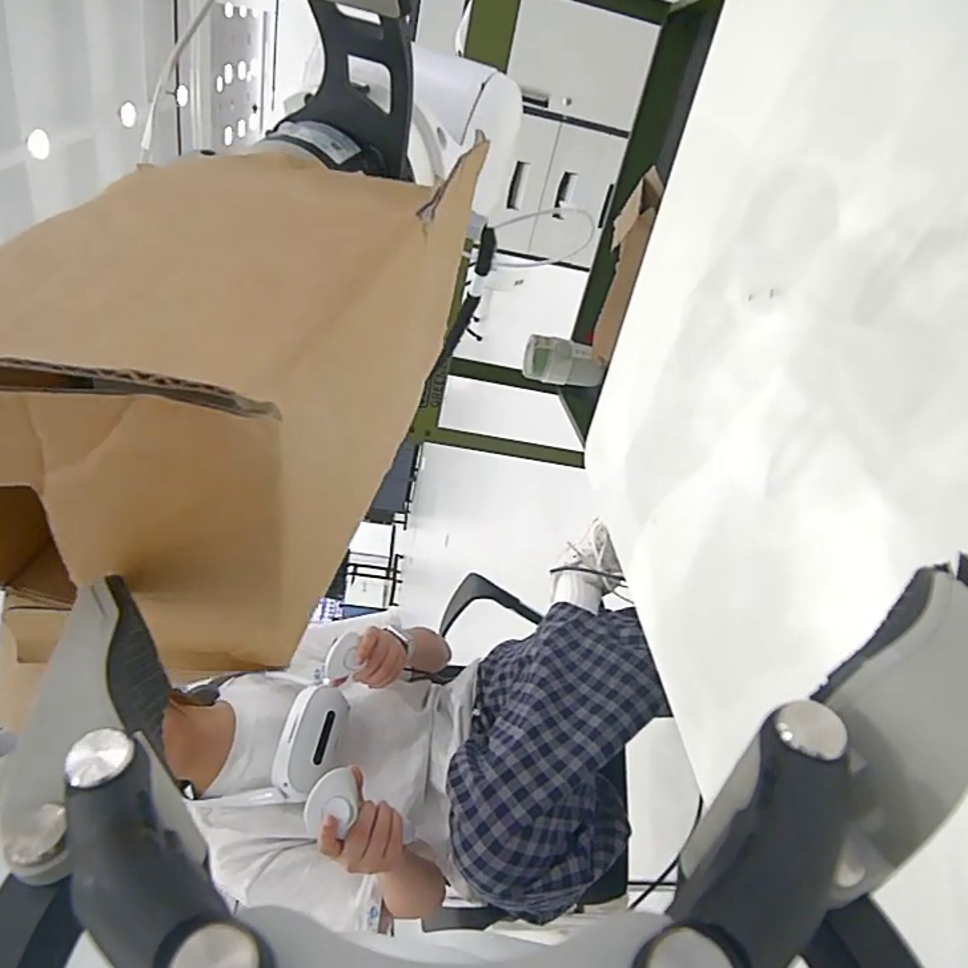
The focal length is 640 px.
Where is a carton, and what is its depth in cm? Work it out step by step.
Position in the image: (633, 225)
Endpoints: (595, 350), (650, 169)
Span in the image = √((650 - 595)² + (350 - 169)²) = 189 px
Physical span ≈ 29.9 cm
Distance = focal length · physical span / span in the image = 640 · 29.9 / 189 = 101.2 cm
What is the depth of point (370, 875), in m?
0.815
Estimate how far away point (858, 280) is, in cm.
29.3
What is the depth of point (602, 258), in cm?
113.1
